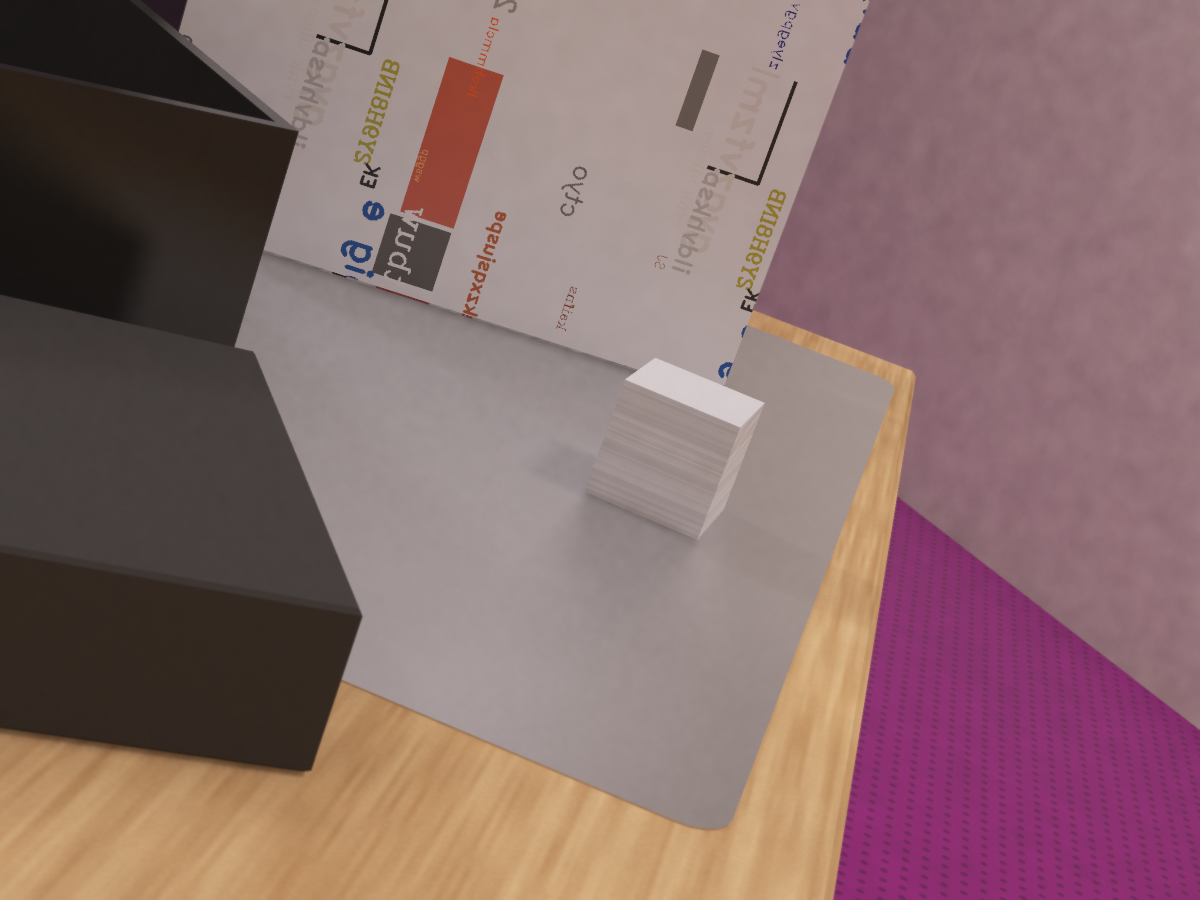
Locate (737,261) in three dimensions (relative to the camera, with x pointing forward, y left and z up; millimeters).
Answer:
(591, -39, 53)

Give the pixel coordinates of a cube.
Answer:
[674, 447]

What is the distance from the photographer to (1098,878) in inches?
103.13

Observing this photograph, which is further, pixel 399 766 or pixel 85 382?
pixel 85 382

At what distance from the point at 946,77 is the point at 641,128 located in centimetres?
346.6

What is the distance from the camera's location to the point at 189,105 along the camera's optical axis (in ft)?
1.367

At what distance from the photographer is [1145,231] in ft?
11.402

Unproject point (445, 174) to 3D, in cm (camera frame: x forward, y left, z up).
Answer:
(58.0, 4.3, 7.6)

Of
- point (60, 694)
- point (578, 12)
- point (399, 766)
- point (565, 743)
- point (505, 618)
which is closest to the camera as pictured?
point (60, 694)

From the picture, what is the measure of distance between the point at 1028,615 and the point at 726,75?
3036 millimetres

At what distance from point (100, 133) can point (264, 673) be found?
14.3cm

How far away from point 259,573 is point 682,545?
17.8 centimetres

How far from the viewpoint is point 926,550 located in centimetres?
365.4

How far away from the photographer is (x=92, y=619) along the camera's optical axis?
0.985 ft

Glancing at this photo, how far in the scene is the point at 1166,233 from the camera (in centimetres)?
343.7

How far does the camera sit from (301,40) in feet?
1.859

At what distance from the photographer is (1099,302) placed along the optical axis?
11.621ft

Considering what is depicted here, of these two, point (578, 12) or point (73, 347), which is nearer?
point (73, 347)
